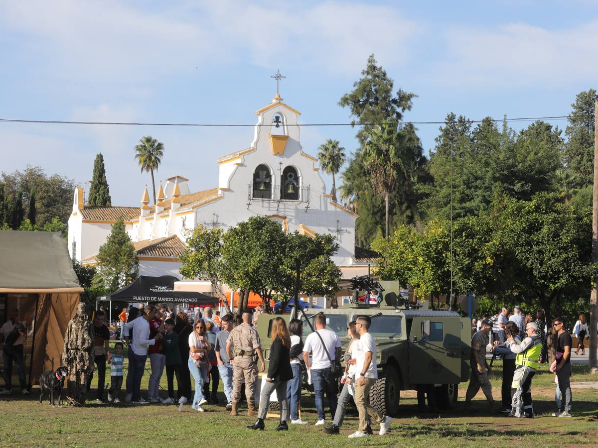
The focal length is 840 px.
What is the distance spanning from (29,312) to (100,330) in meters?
2.17

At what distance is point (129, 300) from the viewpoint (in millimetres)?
30377

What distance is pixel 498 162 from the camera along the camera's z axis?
48181 millimetres

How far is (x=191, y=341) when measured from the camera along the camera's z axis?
13905mm

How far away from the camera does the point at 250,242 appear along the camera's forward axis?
4273 centimetres

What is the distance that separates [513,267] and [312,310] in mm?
14739

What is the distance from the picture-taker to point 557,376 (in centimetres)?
1393

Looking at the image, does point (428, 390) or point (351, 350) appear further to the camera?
point (428, 390)

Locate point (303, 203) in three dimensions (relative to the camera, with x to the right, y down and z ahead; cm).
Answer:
(34, -149, 6035)

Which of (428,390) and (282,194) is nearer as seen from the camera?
(428,390)

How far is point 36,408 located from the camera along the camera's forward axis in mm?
13489

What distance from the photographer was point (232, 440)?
10539 millimetres

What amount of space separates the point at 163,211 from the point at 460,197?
24.9 m

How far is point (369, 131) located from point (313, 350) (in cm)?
5371

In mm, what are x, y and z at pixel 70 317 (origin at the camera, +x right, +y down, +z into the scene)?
(-4469, 1823, 16299)

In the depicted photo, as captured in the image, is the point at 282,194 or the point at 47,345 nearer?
the point at 47,345

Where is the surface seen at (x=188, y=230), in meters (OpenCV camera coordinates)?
(-7.04, 0.43, 53.09)

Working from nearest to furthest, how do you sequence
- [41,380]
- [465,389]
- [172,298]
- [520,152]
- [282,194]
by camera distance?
[41,380], [465,389], [172,298], [520,152], [282,194]

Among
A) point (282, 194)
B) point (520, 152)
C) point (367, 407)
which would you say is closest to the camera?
point (367, 407)

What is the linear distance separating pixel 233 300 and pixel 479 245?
2024 cm

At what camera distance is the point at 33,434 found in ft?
35.4

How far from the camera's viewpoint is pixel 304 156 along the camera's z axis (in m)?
60.6

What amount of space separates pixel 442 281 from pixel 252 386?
17.7 metres
